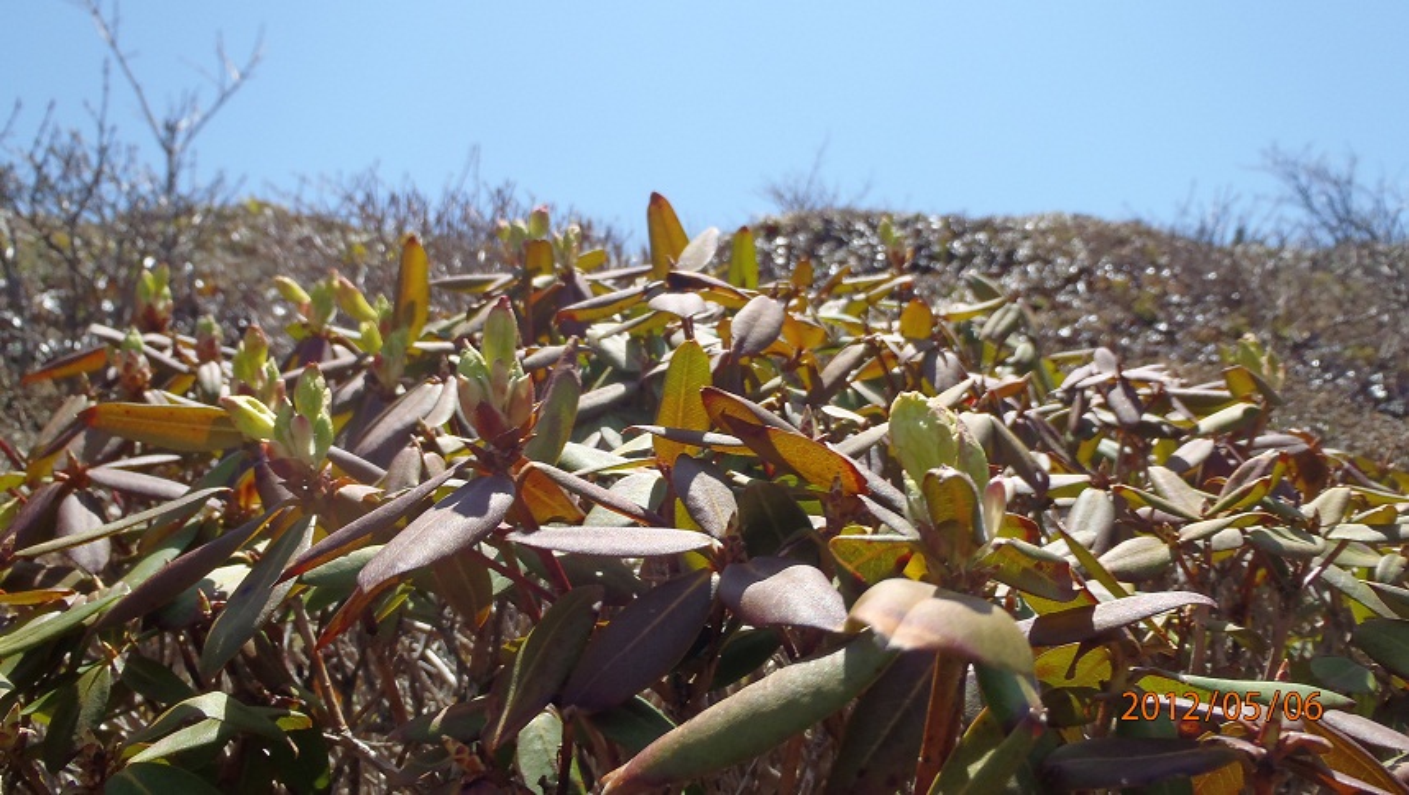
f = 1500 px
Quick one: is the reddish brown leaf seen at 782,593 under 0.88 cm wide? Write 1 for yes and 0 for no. 0
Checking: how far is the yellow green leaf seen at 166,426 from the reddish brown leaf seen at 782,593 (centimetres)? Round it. About 32 cm apart.
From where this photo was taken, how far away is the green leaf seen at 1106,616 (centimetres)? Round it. 48 cm or so.
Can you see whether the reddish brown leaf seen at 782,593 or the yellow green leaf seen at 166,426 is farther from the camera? The yellow green leaf is further away.
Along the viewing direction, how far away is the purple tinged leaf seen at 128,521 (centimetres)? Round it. Maybe 61 cm.
